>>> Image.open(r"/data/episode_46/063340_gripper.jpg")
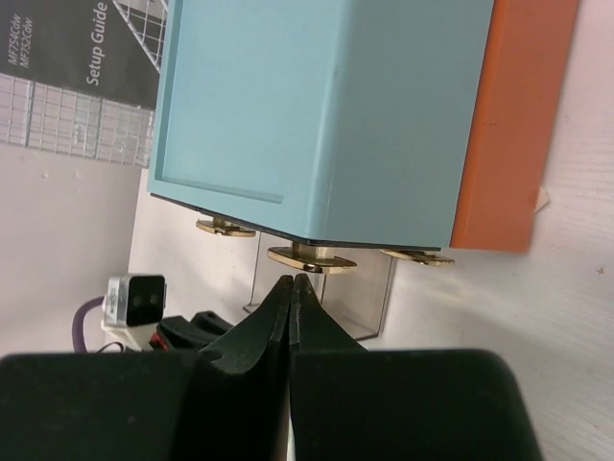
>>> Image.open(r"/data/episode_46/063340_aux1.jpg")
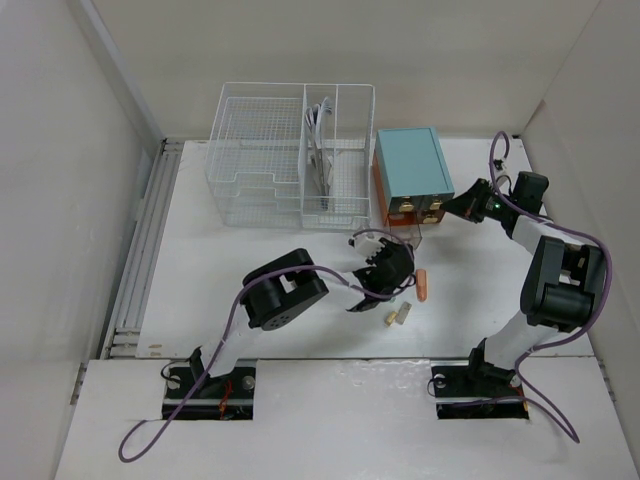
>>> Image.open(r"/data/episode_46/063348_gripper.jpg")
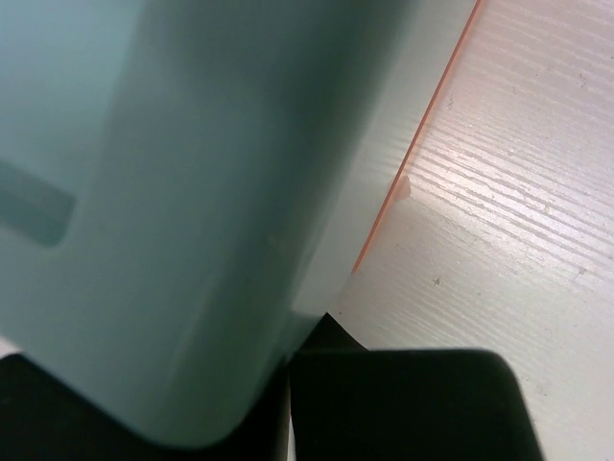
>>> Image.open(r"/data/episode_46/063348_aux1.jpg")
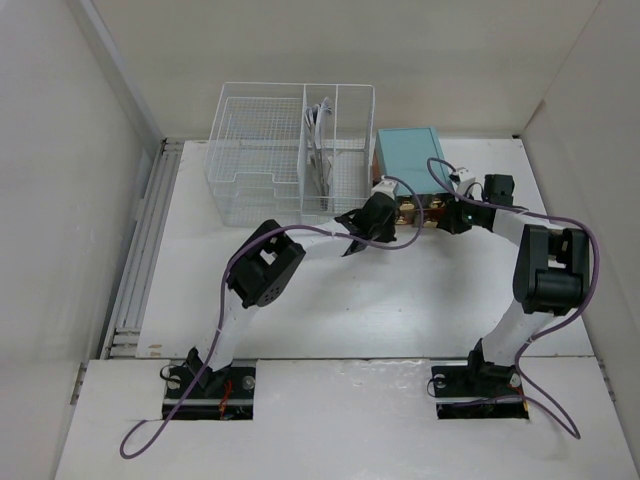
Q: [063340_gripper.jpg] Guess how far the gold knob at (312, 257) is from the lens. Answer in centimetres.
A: 14.4 centimetres from the camera.
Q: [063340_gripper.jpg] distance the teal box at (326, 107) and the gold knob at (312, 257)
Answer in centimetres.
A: Estimated: 6.1 centimetres.
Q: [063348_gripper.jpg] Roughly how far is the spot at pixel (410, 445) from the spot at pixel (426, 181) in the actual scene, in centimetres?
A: Roughly 14.5 centimetres in a straight line.
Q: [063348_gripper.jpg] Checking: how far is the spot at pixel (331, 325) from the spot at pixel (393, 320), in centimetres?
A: About 8.4 centimetres, straight-line.
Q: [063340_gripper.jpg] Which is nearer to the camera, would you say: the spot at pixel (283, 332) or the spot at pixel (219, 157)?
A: The spot at pixel (283, 332) is nearer.
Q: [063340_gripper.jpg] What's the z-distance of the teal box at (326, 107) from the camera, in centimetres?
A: 10.1 centimetres.
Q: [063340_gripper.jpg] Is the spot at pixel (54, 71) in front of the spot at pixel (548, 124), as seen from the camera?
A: no
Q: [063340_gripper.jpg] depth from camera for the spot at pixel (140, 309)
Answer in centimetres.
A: That's 30.4 centimetres.
